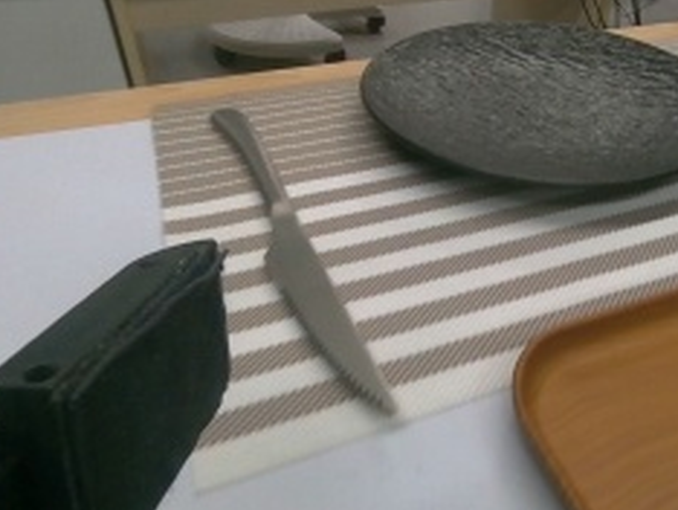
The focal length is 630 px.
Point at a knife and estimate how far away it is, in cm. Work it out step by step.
Position in the image: (305, 273)
Endpoints: (273, 278), (317, 255)
Size in the image = √((317 - 273)² + (278 - 255)²) = 50 px
Physical size ≈ 2.0 cm
Distance = focal length × physical size / size in the image = 630 × 2.0 / 50 = 25.2 cm
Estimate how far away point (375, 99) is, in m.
0.34
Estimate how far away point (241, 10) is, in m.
1.34
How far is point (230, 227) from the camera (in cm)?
27.9
